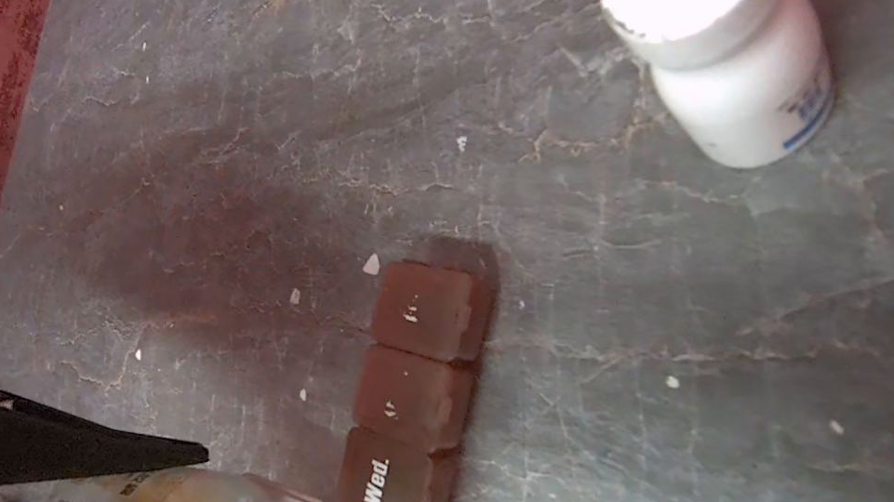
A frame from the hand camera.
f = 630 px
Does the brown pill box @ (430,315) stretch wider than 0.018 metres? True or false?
true
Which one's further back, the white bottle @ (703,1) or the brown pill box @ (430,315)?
The brown pill box lies farther out.
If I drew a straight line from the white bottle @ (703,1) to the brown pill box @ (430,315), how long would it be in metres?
roughly 0.118 metres
